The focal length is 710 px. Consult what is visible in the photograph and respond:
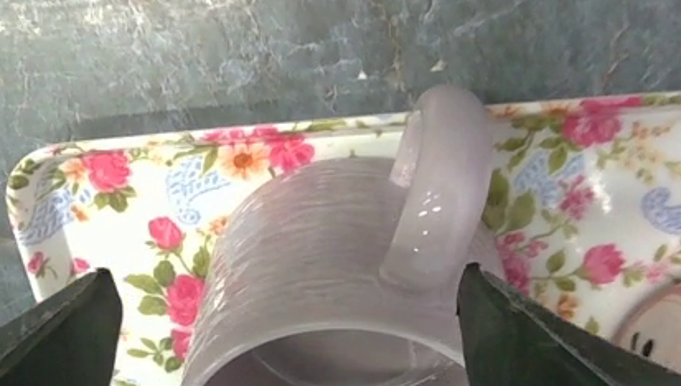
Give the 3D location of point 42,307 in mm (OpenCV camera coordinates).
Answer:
(-50, 19, 116)

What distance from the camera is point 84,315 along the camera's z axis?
12.0 centimetres

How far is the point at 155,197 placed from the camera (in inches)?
9.78

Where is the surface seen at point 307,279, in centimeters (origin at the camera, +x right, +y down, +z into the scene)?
(-0.9, 2.2, 17.9)

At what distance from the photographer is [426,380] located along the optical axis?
260mm

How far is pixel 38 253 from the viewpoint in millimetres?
247

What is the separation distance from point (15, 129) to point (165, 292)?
0.080 meters

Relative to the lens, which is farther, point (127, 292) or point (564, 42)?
point (127, 292)

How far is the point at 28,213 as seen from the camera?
0.241 meters

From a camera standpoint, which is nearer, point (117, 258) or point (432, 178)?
point (432, 178)

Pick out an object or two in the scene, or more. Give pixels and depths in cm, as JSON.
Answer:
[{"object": "floral tray", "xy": [655, 162], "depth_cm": 23.7}, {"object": "lilac mug", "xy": [333, 368], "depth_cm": 26.4}]

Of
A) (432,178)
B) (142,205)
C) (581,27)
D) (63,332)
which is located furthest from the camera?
(142,205)

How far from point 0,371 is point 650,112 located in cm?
20.6

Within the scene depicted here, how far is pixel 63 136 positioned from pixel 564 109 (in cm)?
16.6

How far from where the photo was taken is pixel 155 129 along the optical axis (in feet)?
0.792

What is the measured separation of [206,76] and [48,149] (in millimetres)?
57

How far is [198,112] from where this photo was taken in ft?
0.781

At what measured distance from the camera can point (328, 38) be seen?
0.226 meters
